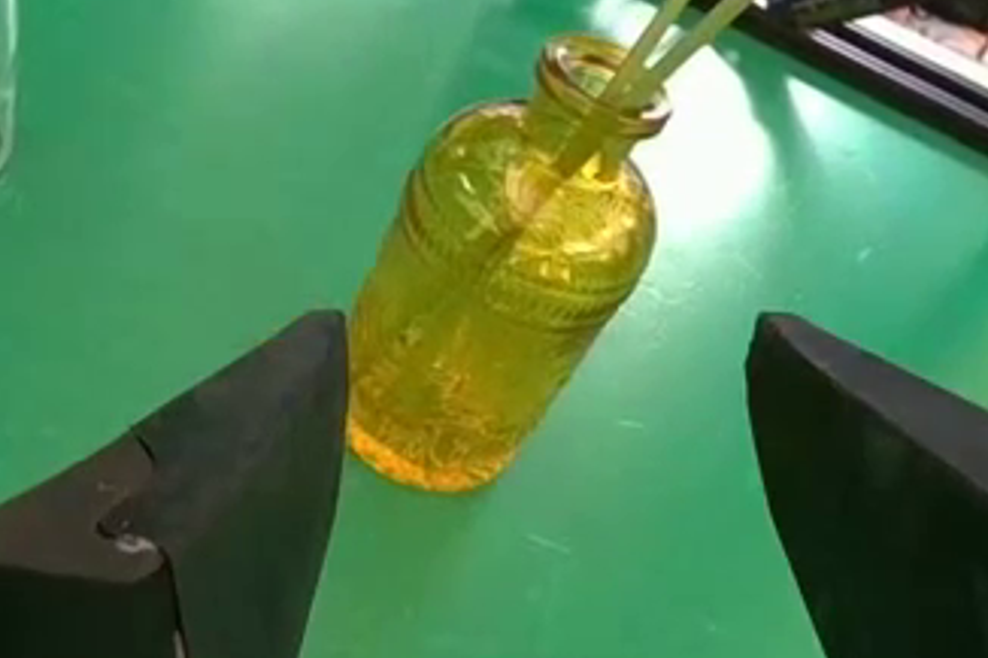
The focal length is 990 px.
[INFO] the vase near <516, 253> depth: 0.227 metres.
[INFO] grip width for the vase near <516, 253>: 0.058 metres.
